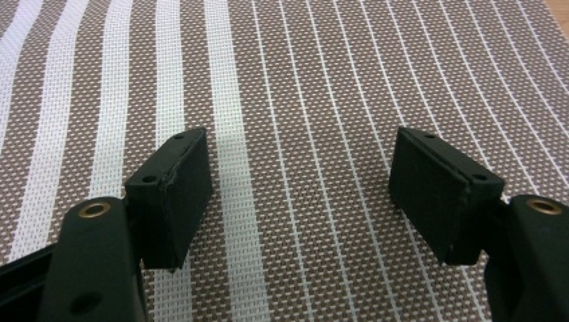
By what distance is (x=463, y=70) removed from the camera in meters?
0.157

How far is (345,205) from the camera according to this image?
127 millimetres

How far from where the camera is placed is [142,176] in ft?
0.251

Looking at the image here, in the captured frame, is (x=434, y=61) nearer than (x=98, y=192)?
No

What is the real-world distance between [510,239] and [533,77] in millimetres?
138

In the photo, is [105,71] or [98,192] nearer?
[98,192]

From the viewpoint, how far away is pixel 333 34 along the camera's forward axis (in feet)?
0.539

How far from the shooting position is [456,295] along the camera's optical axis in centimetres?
10.0

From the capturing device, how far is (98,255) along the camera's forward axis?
5.7 cm

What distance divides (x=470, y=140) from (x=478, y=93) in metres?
0.030

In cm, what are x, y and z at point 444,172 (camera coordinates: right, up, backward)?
(4.5, -0.3, -8.1)

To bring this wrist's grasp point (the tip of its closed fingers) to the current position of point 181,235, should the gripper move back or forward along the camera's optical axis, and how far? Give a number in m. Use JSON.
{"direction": "back", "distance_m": 0.026}

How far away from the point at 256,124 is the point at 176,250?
0.077 m

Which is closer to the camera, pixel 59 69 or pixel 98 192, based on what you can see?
pixel 98 192

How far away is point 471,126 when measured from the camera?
5.65 inches

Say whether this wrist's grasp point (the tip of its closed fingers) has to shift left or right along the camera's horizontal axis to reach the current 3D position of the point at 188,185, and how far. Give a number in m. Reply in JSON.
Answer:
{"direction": "left", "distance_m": 0.034}

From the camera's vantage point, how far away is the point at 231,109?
144 millimetres

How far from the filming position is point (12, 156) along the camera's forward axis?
13.1cm

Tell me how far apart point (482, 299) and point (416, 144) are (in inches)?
2.34

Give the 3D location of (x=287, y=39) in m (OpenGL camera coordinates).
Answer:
(0.002, 0.068, -0.162)

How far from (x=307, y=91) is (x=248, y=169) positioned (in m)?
0.051

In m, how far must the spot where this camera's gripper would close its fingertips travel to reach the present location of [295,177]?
0.026

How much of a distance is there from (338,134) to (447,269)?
2.78 inches

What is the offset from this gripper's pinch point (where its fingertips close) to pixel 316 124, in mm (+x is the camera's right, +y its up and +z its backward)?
(11, 13, -34)

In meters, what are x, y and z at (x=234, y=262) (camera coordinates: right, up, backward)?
(-0.020, -0.040, -0.116)
